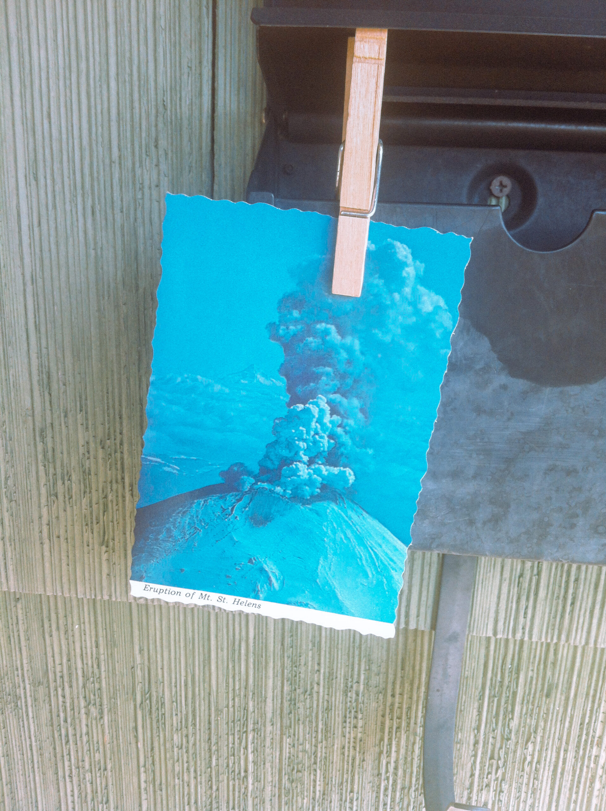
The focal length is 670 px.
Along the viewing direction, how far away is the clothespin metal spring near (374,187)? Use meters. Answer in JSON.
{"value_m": 0.211}
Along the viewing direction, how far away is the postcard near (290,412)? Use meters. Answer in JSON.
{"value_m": 0.220}
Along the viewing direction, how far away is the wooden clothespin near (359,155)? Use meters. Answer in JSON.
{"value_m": 0.206}
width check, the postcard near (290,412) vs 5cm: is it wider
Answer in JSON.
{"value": true}
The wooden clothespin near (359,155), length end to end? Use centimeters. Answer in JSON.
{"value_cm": 8.2}
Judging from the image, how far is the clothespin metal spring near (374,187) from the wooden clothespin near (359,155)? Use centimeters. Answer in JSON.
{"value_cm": 1.1}
